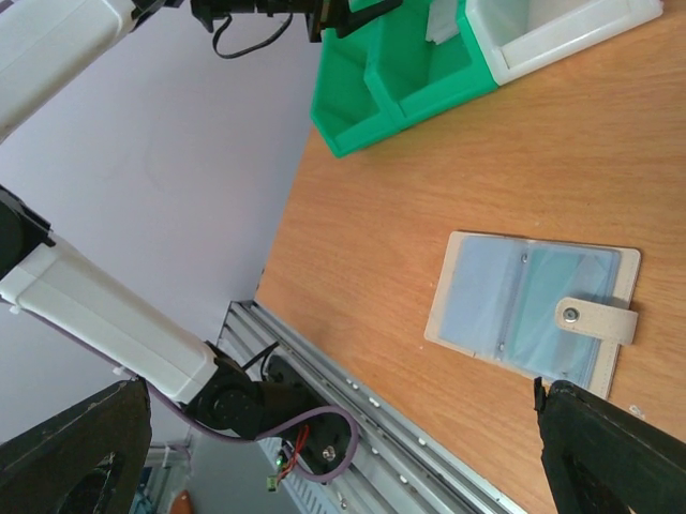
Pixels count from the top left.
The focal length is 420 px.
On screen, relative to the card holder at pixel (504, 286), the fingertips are lower.
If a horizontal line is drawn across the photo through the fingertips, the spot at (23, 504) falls below it.
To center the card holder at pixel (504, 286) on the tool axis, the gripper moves 128mm to the right and 97mm down.
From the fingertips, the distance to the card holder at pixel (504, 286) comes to 273mm.
